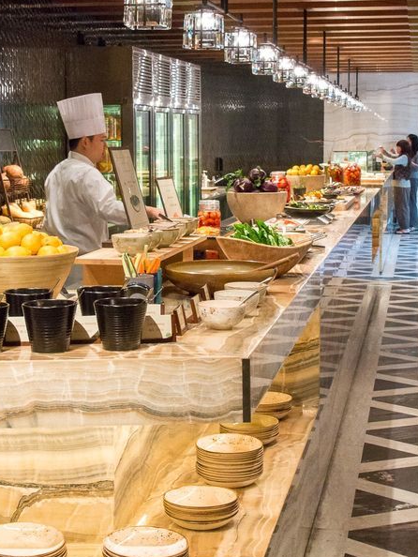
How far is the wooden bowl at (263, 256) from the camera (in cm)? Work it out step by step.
Endpoints: (215, 240), (310, 249)
Physical span ≈ 37.6 cm
Span in the image = √((310 − 215)² + (249 − 240)²) = 95 px
Focal length ≈ 980 px
Distance from the camera = focal length × physical span ÷ span in the image = 980 × 37.6 ÷ 95 = 387.9 cm
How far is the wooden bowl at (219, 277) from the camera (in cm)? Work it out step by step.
Endpoints: (163, 273), (275, 273)
Physical span ≈ 39.2 cm
Span in the image = 275 − 163 = 112 px
Distance from the camera = focal length × physical span ÷ span in the image = 980 × 39.2 ÷ 112 = 343.0 cm
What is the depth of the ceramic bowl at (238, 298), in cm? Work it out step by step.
Endpoints: (213, 298), (260, 298)
Physical span ≈ 13.9 cm
Span in the image = 260 − 213 = 47 px
Distance from the camera = focal length × physical span ÷ span in the image = 980 × 13.9 ÷ 47 = 289.8 cm
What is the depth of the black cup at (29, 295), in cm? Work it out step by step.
Endpoints: (5, 300), (52, 295)
Physical span ≈ 12.4 cm
Span in the image = √((52 − 5)² + (300 − 295)²) = 47 px
Distance from the camera = focal length × physical span ÷ span in the image = 980 × 12.4 ÷ 47 = 258.6 cm
